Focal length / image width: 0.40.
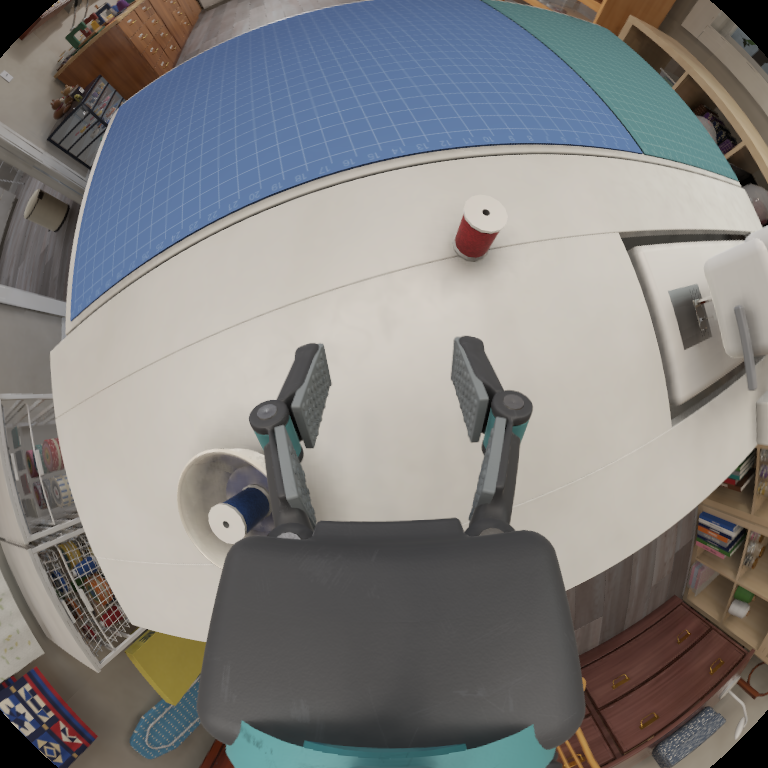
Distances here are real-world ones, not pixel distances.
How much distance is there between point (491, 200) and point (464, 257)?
0.194 feet

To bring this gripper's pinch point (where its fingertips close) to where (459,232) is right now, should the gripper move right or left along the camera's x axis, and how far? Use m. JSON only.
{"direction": "right", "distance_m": 0.057}

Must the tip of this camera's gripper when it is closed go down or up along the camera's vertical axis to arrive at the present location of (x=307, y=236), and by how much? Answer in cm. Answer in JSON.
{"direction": "up", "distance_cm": 12.9}

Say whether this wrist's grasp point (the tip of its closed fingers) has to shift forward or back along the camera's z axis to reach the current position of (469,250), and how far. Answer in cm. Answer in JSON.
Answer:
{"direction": "forward", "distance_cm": 8.5}

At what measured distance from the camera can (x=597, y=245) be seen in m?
0.232

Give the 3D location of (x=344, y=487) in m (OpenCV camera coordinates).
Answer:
(-0.033, 0.086, 0.240)

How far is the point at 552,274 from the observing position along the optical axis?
23.4 centimetres

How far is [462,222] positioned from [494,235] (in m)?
0.026

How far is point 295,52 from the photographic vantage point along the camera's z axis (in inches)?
10.04

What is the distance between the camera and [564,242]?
0.234m

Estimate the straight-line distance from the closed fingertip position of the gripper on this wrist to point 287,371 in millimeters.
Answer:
137

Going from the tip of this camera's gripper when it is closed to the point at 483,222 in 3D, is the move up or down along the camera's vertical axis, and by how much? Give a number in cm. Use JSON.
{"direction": "up", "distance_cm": 10.9}

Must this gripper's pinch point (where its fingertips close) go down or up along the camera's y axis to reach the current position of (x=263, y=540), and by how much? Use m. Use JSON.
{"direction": "down", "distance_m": 0.037}

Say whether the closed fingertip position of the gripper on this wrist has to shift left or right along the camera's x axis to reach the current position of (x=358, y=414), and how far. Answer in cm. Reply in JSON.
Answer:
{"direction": "left", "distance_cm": 2.3}

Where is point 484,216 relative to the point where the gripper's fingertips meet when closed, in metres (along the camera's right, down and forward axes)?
(0.068, -0.114, 0.048)

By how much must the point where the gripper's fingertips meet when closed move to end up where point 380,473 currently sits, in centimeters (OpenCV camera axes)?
(-0.6, 7.7, 10.3)

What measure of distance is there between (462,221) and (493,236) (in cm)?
2.6

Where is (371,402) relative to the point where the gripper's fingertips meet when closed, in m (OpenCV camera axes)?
(-0.013, 0.019, 0.104)

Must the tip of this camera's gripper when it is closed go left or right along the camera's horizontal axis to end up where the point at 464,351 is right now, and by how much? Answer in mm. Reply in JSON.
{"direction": "right", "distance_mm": 32}

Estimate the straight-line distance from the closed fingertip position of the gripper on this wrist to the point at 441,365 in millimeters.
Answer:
111
